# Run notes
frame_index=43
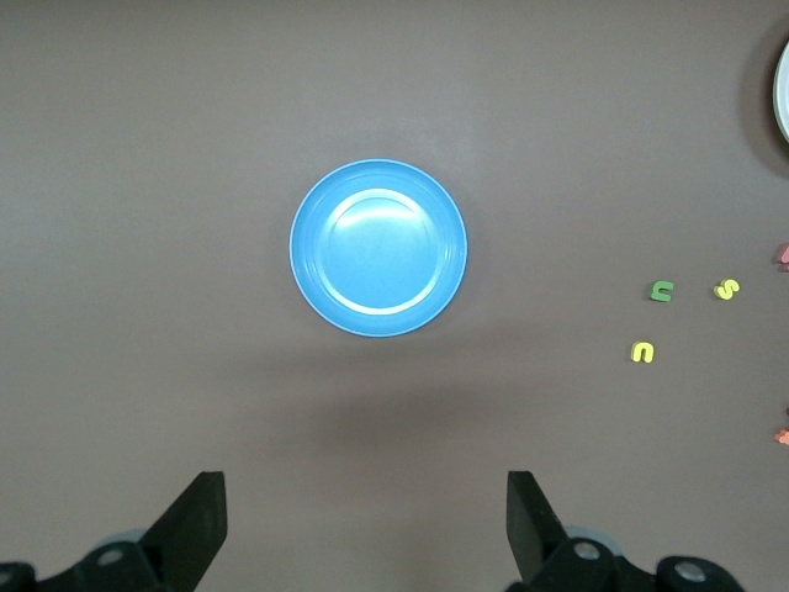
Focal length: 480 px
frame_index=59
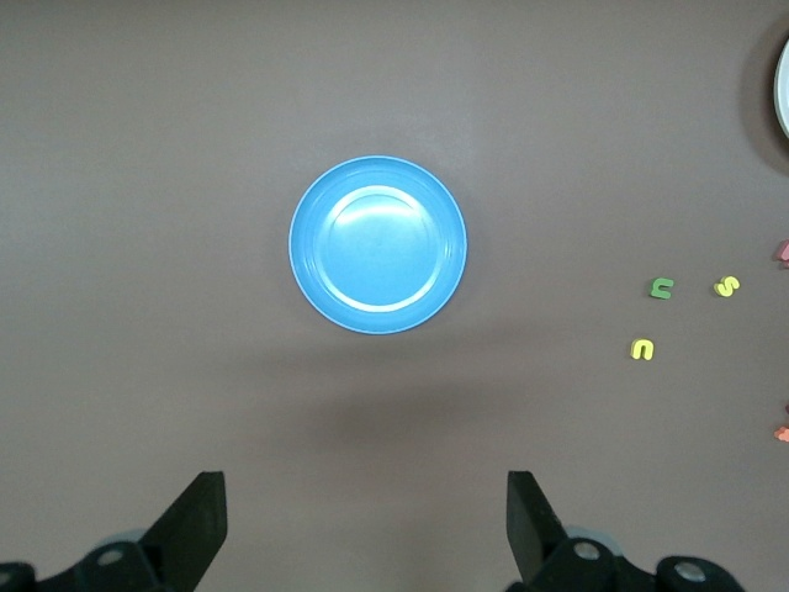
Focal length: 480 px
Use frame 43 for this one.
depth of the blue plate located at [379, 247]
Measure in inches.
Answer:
The blue plate located at [379, 247] lies at roughly 21.6 inches from the camera.
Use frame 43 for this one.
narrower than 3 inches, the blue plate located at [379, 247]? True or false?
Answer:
false
